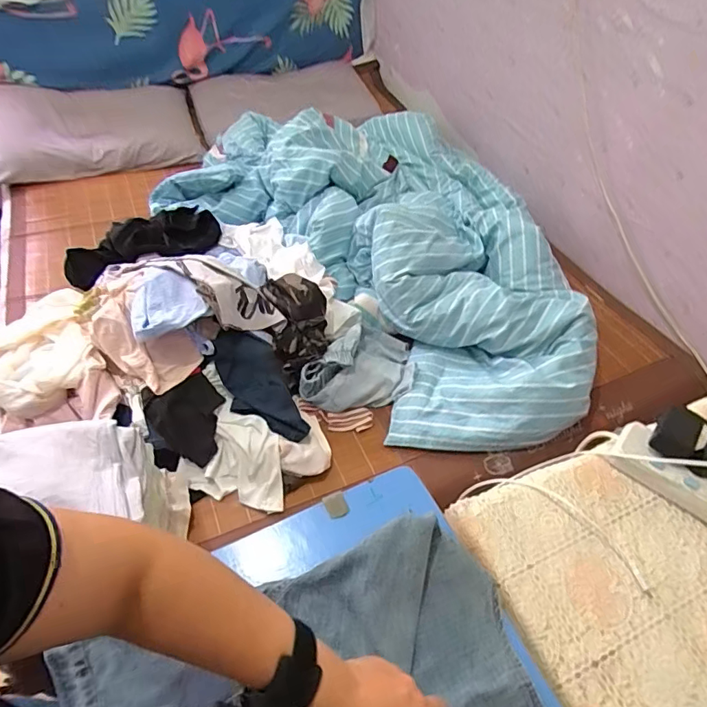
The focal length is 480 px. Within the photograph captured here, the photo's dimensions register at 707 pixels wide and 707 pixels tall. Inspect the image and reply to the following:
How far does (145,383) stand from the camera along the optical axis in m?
0.995

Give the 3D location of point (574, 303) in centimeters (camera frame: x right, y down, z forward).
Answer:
(49.0, -10.9, 106.8)

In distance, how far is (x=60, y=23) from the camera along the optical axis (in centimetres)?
165.8

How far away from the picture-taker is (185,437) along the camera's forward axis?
965 millimetres

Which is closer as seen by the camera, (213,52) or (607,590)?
(607,590)

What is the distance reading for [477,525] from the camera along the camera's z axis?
1.900ft

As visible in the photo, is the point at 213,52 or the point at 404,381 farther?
the point at 213,52

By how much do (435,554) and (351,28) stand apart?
7.335 ft

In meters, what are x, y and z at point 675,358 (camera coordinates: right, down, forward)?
(0.792, 0.015, 1.179)

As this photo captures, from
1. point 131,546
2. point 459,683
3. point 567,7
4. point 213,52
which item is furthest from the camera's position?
point 213,52

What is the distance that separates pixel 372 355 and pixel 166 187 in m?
0.826

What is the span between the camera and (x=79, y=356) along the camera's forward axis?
3.462ft

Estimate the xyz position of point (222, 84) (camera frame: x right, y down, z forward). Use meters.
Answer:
(-0.539, -1.103, 2.033)

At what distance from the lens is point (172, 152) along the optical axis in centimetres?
180.5

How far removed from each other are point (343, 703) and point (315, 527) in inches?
8.67

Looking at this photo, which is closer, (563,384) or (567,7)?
(563,384)

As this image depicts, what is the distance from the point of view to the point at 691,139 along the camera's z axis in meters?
1.032

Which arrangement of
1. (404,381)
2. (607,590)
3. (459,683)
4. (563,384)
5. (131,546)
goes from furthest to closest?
(404,381)
(563,384)
(607,590)
(459,683)
(131,546)

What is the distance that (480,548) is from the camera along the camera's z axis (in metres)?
0.565

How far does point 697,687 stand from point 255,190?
55.08 inches

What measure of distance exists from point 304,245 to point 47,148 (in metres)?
1.182

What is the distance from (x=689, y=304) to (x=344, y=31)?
1.769 meters

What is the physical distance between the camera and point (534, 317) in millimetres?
1041
